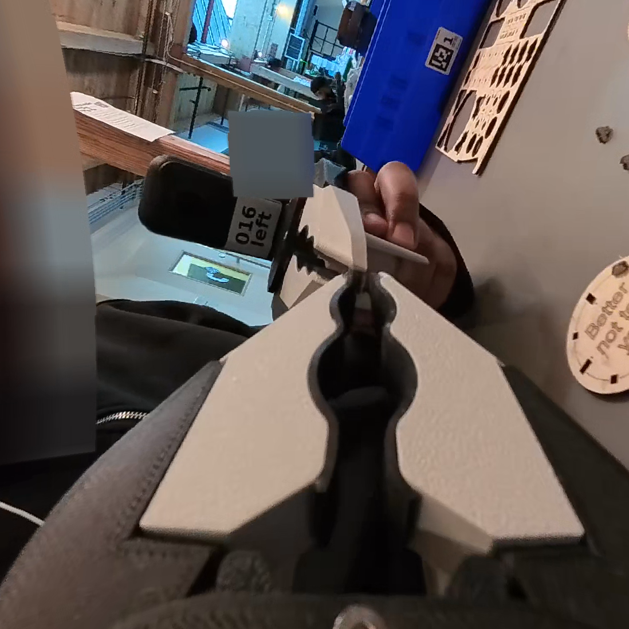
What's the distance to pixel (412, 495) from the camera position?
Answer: 6.8 cm.
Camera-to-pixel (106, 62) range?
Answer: 507.6 cm.
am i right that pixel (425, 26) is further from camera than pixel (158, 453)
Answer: Yep.
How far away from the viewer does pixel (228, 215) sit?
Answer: 29.1 cm.
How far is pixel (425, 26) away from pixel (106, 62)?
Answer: 558.1 cm.
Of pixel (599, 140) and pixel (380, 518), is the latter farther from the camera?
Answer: Yep.
